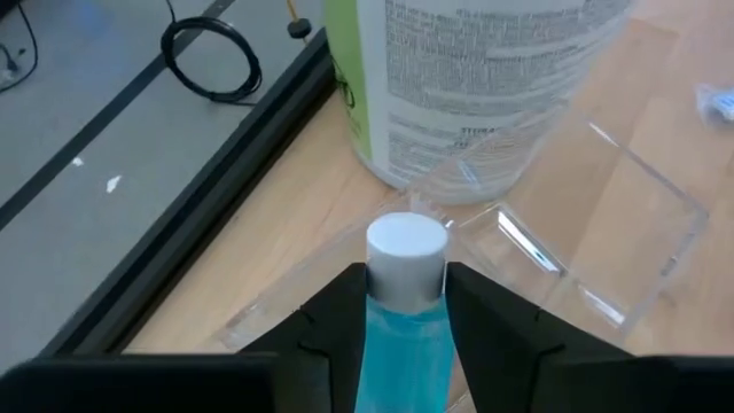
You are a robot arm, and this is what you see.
Operator: How far does the camera sit from the small blue tube seen at (x=401, y=327)?
(A) 10.9 centimetres (B) 7.5 centimetres (C) 5.1 centimetres
Robot: (A)
Operator: How far does the camera sit from the white cap seen at (x=404, y=251)?
(A) 18.4 centimetres (B) 9.7 centimetres (C) 35.1 centimetres
Robot: (B)
Operator: How far does the camera sit from the tall white canister seen at (x=482, y=80)?
(A) 6.5 centimetres (B) 10.6 centimetres
Robot: (B)
Operator: Relative to the gripper, is the tall white canister seen at (x=482, y=80) on the left?
(A) Yes (B) No
Robot: (B)
Operator: To have my jaws aim straight at the tall white canister seen at (x=482, y=80), which way in my camera view: up or down?
(A) down (B) up
Robot: (B)
Operator: Looking at this wrist-camera photo, should the end effector go up or down to be pointed right at the small blue tube seen at (x=401, y=327)?
(A) down (B) up
Robot: (A)
Operator: wrist camera vertical offset from the tool axis to the white cap seen at (x=404, y=251)
Robot: up: 1.2 centimetres
